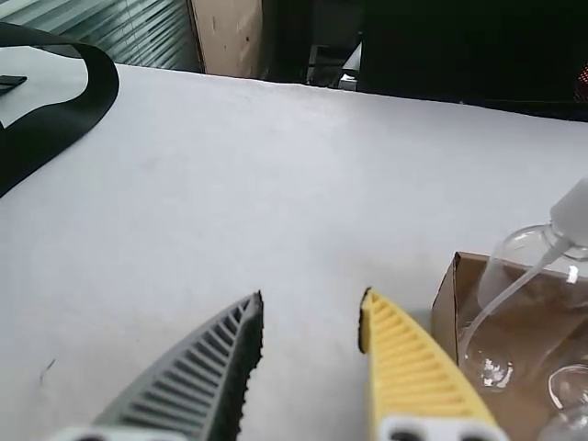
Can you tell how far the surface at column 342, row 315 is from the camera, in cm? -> approx. 27.2 cm
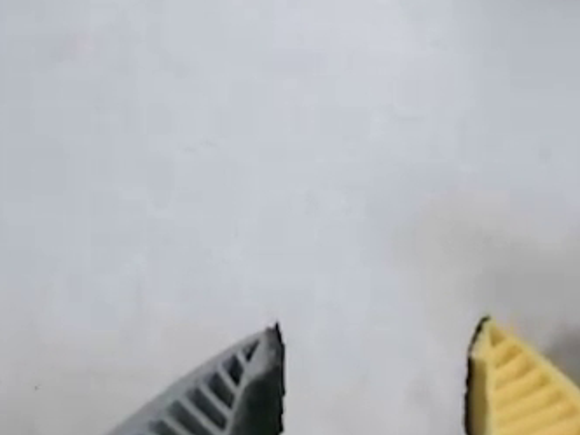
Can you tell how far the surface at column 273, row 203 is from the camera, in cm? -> approx. 31.0 cm
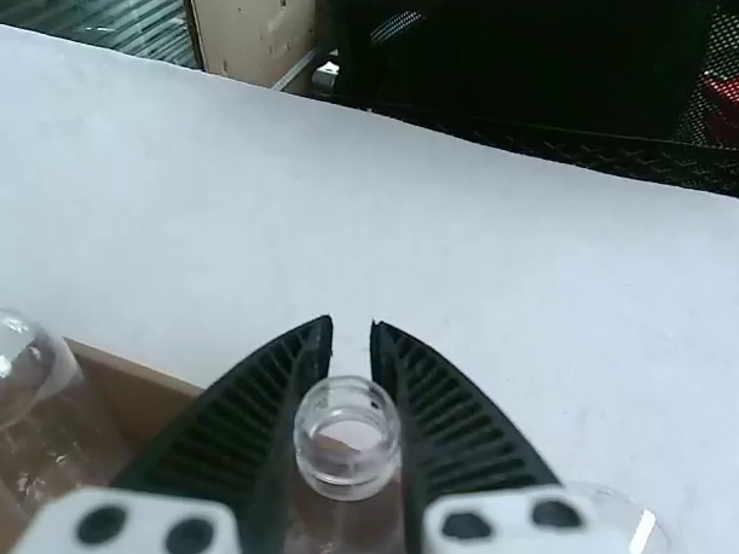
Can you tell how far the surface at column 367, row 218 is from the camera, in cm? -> approx. 32.7 cm
